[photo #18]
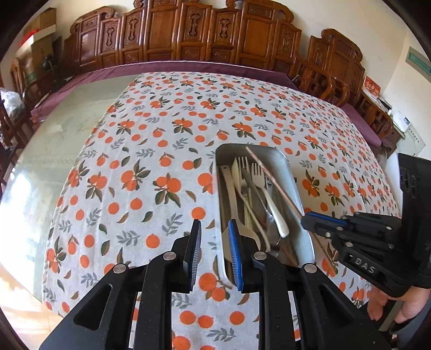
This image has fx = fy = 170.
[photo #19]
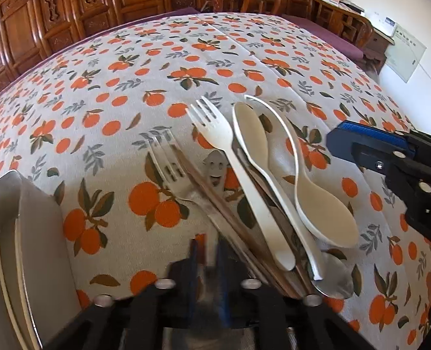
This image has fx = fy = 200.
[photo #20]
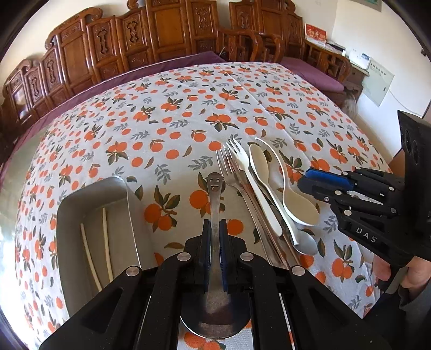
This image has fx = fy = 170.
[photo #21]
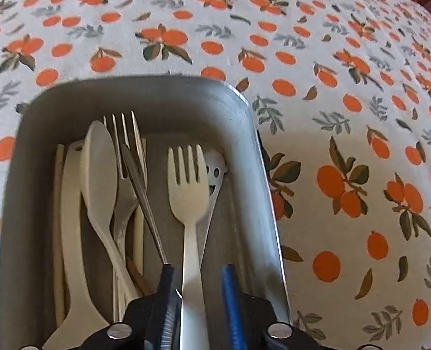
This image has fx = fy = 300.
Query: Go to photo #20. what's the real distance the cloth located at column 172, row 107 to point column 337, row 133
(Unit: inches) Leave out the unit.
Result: 15.3
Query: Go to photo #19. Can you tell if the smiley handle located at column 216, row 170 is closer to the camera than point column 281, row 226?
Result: No.
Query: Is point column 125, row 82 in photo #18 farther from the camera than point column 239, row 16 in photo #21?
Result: Yes.
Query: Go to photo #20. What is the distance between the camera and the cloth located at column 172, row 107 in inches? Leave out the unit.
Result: 12.9
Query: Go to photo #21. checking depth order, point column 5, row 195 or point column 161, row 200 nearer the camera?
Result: point column 5, row 195
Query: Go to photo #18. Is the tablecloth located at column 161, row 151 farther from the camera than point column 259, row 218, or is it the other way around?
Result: tablecloth located at column 161, row 151
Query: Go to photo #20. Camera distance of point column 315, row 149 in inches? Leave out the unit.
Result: 10.5
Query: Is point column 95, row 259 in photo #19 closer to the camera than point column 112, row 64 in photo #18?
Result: Yes.
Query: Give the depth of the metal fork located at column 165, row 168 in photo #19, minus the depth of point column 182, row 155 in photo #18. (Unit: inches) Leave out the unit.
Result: -5.9
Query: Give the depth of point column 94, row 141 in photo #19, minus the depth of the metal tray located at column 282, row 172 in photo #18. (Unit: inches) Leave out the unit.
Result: -3.9
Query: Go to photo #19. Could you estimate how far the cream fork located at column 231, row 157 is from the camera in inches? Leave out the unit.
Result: 6.0
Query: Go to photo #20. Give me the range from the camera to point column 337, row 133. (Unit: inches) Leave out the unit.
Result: 11.9
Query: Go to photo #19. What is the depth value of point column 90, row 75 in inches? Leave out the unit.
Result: 9.4
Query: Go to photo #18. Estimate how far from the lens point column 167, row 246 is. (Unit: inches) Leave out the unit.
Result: 8.3
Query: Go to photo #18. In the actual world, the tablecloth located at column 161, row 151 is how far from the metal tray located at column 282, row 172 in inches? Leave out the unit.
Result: 8.8
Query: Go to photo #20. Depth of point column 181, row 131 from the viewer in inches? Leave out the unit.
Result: 11.2
